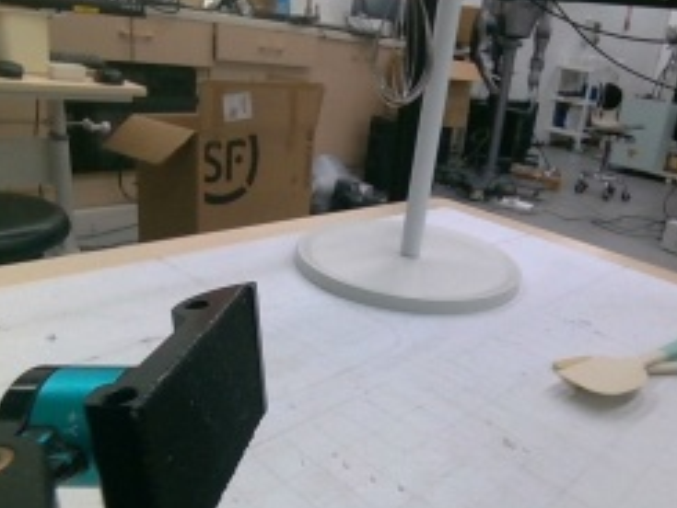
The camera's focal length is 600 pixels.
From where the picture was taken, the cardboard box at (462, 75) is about 341.1 centimeters away.
